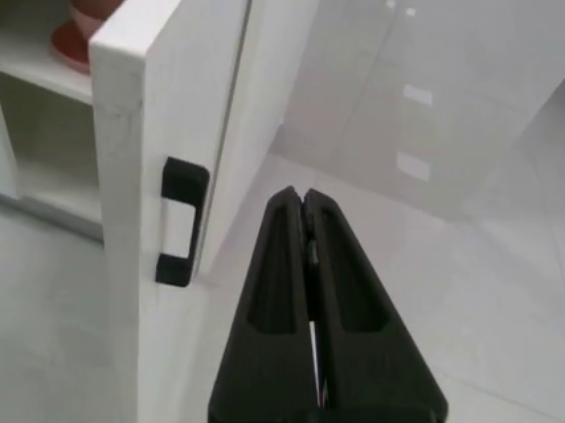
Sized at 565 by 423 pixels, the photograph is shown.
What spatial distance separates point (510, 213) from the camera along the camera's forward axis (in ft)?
4.528

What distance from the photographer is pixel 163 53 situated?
15.3 cm

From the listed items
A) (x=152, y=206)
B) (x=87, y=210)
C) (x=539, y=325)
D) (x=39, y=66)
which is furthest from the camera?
(x=539, y=325)

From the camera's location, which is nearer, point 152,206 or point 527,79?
point 152,206

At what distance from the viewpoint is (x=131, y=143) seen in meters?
0.156

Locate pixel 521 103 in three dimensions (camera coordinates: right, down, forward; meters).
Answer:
(0.591, -0.266, 1.075)

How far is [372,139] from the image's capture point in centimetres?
122.9

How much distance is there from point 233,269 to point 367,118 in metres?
0.556

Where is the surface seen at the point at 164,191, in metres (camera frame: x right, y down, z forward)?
(-0.060, -0.010, 0.217)

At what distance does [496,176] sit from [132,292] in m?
1.512

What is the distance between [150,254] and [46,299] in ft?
2.442

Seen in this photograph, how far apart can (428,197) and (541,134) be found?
2.593 feet

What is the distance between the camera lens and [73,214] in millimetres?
931

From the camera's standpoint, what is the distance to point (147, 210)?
0.637 feet

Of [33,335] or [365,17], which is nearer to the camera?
[33,335]

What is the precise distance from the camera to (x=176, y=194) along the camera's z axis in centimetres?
22.0

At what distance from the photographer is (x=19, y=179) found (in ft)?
2.743

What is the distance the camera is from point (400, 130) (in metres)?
1.193

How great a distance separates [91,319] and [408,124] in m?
0.911

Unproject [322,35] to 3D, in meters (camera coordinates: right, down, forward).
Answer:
(0.097, -0.432, 1.063)

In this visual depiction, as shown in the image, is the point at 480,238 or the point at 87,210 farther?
the point at 480,238

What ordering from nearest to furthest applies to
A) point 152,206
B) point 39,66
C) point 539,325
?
point 152,206 → point 39,66 → point 539,325

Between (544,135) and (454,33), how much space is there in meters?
1.006
